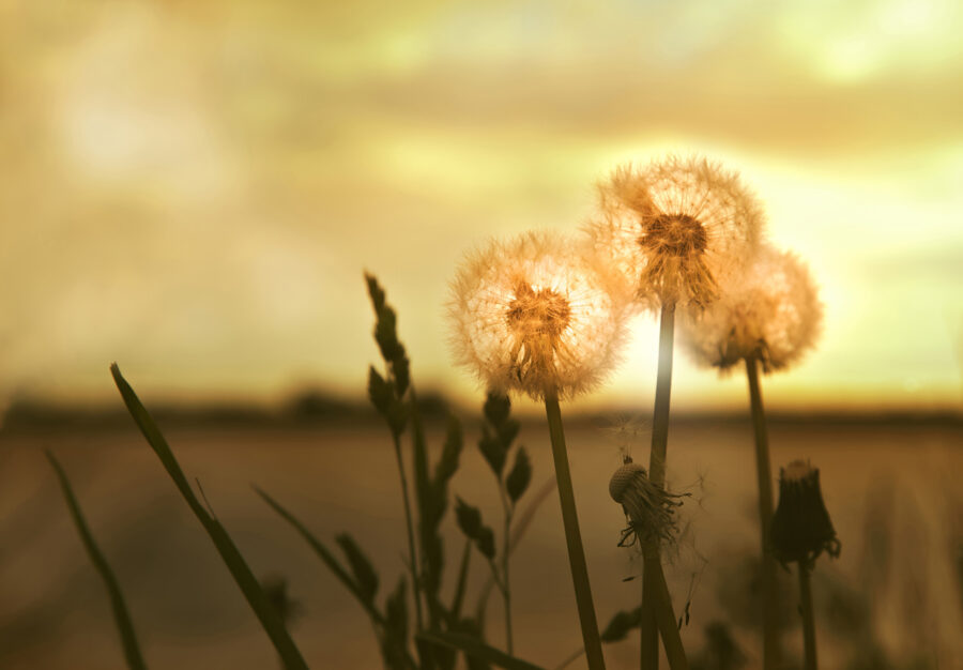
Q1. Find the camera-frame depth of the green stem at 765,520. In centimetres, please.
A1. 32.3 centimetres.

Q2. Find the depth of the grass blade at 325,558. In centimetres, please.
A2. 33.0 centimetres.

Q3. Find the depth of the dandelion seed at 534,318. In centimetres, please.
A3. 29.9 centimetres.

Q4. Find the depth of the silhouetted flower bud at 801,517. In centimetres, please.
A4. 29.9 centimetres.

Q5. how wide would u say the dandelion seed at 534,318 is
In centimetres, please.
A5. 4.6 centimetres.

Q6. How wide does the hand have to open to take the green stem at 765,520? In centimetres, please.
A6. 0.4 centimetres.

